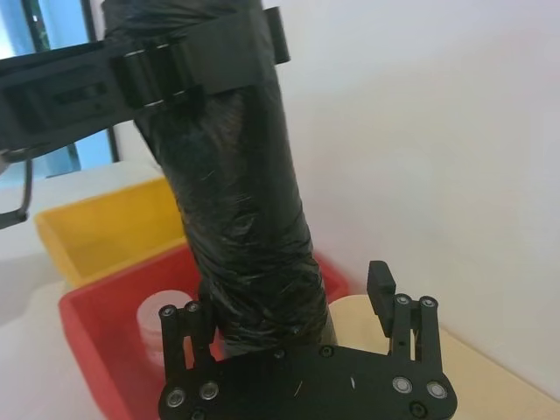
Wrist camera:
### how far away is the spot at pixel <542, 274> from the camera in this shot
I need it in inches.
9.6

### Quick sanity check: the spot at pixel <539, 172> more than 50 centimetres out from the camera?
No

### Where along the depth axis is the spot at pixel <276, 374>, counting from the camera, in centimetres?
10.8

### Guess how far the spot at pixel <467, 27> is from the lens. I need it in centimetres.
23.0

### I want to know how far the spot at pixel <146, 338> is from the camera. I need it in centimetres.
29.6

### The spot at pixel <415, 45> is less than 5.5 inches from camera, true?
No

